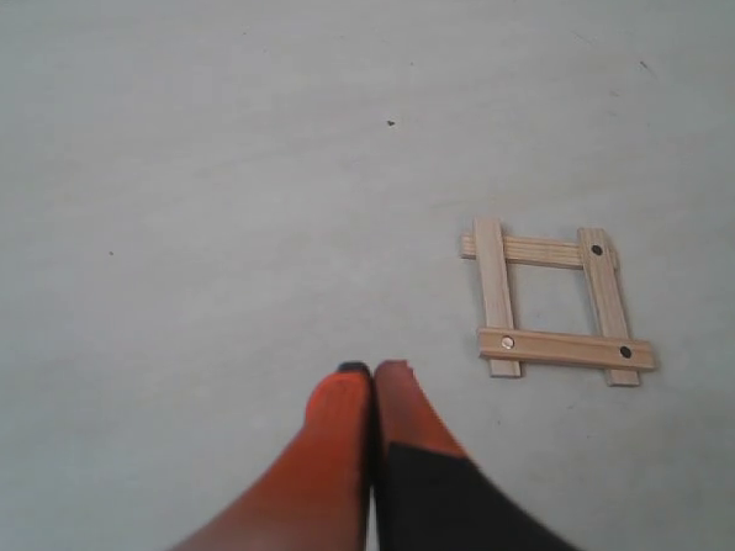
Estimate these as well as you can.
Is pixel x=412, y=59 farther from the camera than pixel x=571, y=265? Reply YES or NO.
YES
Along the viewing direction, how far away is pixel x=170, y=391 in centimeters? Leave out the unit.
35
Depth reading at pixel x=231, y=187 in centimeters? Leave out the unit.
43
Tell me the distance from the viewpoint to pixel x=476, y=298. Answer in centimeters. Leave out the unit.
42
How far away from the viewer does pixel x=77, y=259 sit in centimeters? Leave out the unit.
38
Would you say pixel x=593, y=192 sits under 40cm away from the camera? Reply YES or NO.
NO
